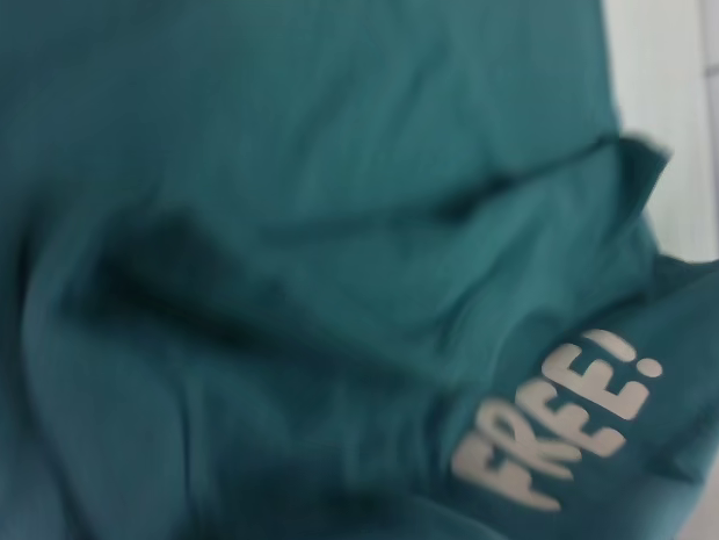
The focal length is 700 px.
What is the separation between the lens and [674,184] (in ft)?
2.358

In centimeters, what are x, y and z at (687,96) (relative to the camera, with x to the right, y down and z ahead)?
(36.0, -19.0, 79.1)

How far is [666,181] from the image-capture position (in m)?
0.692

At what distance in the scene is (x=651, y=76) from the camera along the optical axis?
2.220ft

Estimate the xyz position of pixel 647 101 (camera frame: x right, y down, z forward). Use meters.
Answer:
(0.266, -0.155, 0.662)

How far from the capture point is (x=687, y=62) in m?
0.802

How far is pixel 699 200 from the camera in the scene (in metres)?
0.797

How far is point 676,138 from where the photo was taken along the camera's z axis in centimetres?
73.8

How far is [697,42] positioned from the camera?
0.819 metres

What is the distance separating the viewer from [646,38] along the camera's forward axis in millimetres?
674

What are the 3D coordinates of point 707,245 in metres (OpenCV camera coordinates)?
(0.392, -0.027, 0.807)

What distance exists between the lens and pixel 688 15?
0.823 metres

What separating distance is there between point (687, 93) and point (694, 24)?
0.306 feet
